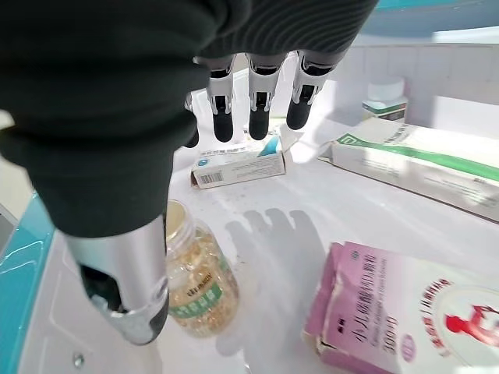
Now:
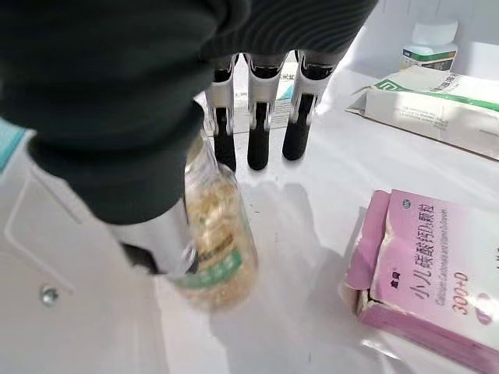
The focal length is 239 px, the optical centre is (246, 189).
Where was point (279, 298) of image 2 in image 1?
[258, 344]
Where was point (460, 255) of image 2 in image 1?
[393, 301]
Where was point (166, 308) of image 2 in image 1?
[163, 359]
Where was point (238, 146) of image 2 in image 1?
[226, 197]
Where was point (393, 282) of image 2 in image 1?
[339, 327]
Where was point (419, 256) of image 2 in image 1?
[361, 304]
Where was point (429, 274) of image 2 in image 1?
[367, 320]
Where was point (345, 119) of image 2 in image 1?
[316, 168]
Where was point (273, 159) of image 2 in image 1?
[255, 209]
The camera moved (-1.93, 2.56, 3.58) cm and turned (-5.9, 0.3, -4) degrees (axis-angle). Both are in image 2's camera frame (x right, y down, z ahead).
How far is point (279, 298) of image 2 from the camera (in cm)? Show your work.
Match in image 1: (258, 344)
Lens distortion: small
With the camera's turn undone = (258, 344) rotated by (5.9, -0.3, 4) degrees = (247, 311)
Disparity in x = 247 - 279 = -32 px
Pixels from centre = 247 - 246 = 1 px
Depth = (focal length * move right - pixels from centre * move ahead) / disparity = (239 * (-1.93) - 1 * 3.58) / (-32) = (-461.27 - 3.58) / (-32) = -464.85 / (-32) = 14.5 cm
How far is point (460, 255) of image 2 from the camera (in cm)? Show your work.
Match in image 1: (393, 301)
Lens distortion: small
With the camera's turn undone = (393, 301) rotated by (5.9, -0.3, 4) degrees = (378, 281)
Disparity in x = 378 - 460 = -82 px
Pixels from centre = 378 - 246 = 132 px
Depth = (focal length * move right - pixels from centre * move ahead) / disparity = (239 * (-1.93) - 132 * 3.58) / (-82) = (-461.27 - 472.56) / (-82) = -933.83 / (-82) = 11.4 cm
